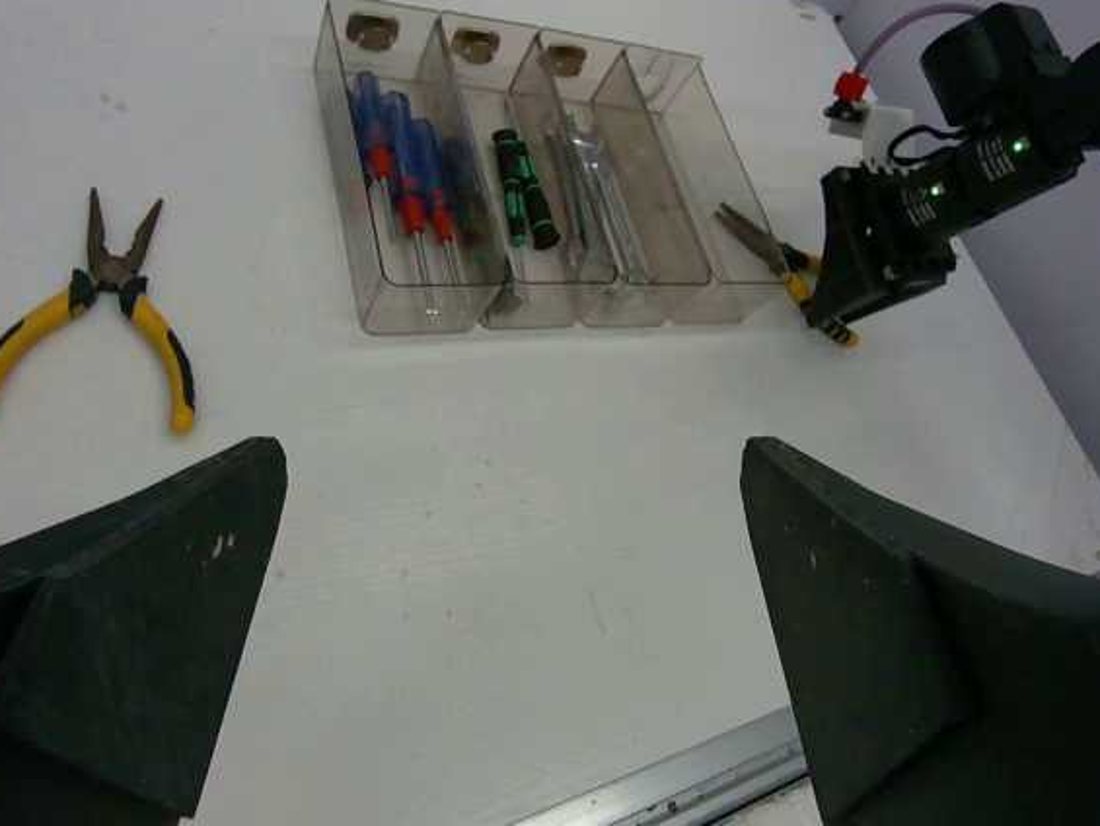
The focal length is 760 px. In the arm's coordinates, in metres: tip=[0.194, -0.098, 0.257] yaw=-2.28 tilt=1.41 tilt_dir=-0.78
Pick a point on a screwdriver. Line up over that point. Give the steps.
Screwdriver: pixel (407, 201)
Spot straight below the gripper: (312, 653)
Offset right in the image ≈ 0.021 m
Offset up in the image ≈ 0.280 m
Image right, in the arm's axes = (cos(yaw), sin(yaw)) = (cos(-2.28), sin(-2.28)) = (-0.651, -0.759)
Image up, in the arm's axes = (-sin(yaw), cos(yaw)) = (0.759, -0.651)
Move = offset right × image right + offset up × image up = 0.021 × (-0.651, -0.759) + 0.280 × (0.759, -0.651) = (0.199, -0.198) m
New position = tip + move = (0.194, -0.098) + (0.199, -0.198) = (0.393, -0.296) m
Length of the move = √(0.199² + (-0.198)²) = 0.281 m
Lined up before moving (within 0.02 m)? 0.281 ≥ 0.02, so no
